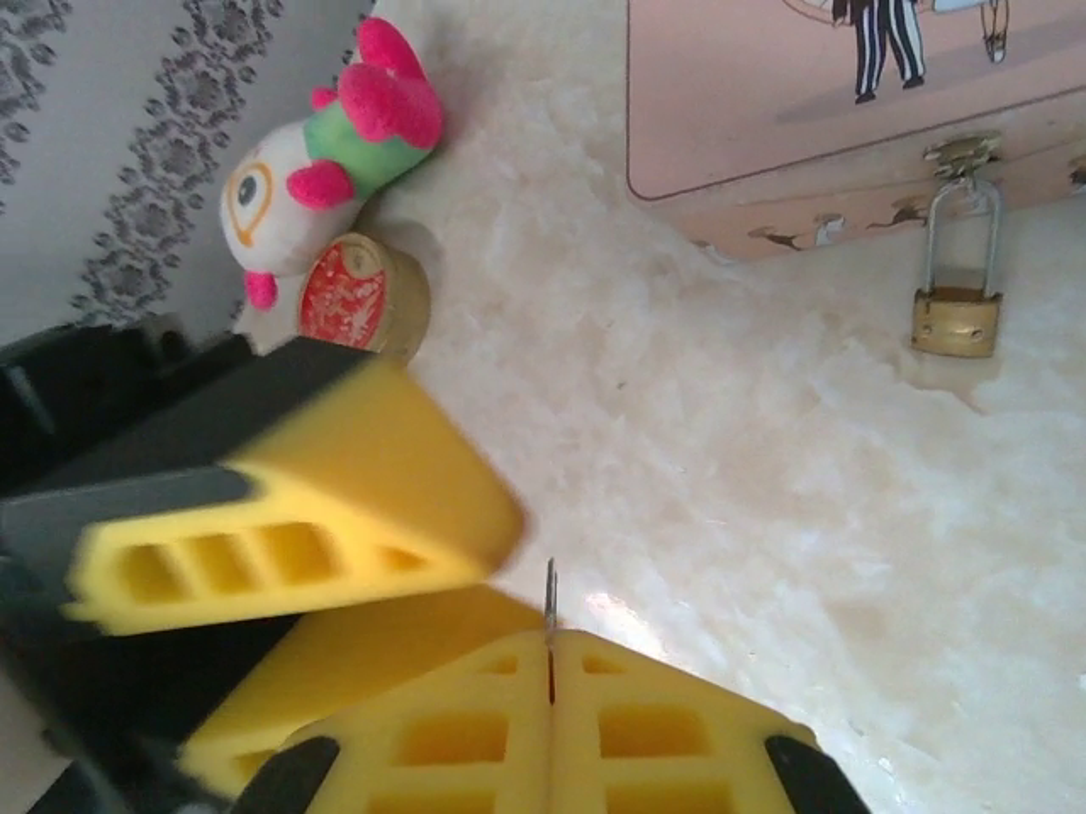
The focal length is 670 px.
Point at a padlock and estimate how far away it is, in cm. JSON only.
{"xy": [956, 317], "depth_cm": 26.2}
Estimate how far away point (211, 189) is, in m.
0.60
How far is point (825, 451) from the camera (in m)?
0.30
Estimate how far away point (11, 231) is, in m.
0.52
